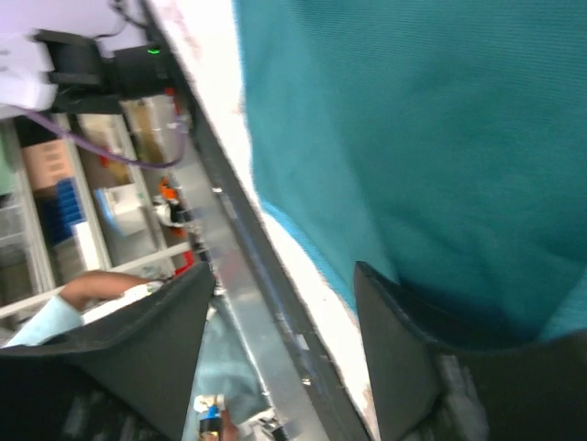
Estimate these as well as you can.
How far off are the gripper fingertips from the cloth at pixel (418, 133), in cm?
7.5 centimeters away.
